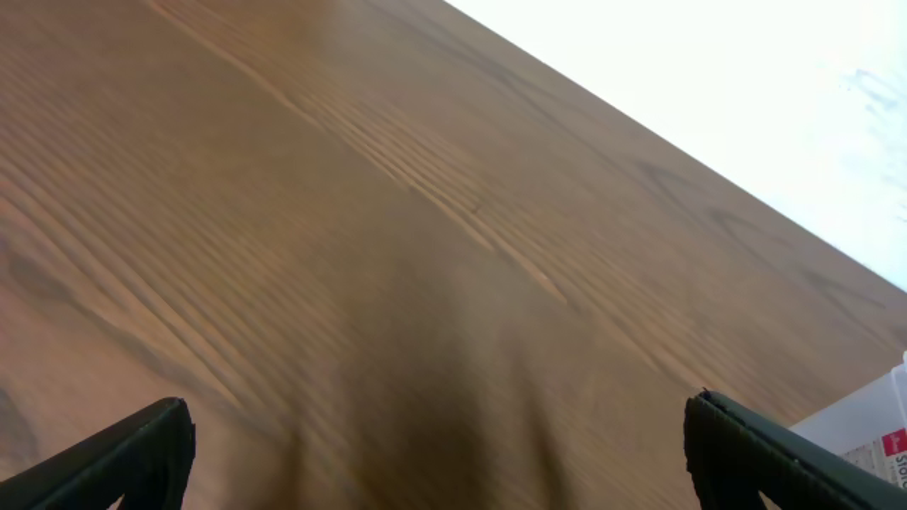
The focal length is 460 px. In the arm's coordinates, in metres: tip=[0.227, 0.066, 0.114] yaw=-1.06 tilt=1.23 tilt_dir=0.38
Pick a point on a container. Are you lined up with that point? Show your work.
Container: at (866, 422)
Going straight down, the gripper lands: below the image
Error right in the image ≈ 0.252 m
Error up in the image ≈ 0.062 m
Image right, in the arm's axes = (cos(yaw), sin(yaw)) = (cos(-1.06), sin(-1.06)) = (0.489, -0.872)
Image up, in the arm's axes = (-sin(yaw), cos(yaw)) = (0.872, 0.489)
Move = error right × image right + error up × image up = 0.252 × (0.489, -0.872) + 0.062 × (0.872, 0.489) = (0.177, -0.189) m
Goal = tip + move = (0.227, 0.066) + (0.177, -0.189) = (0.404, -0.123) m
Length of the move = √(0.177² + (-0.189)²) = 0.259 m
Lined up (within 0.02 m)? 0.259 ≥ 0.02, so no
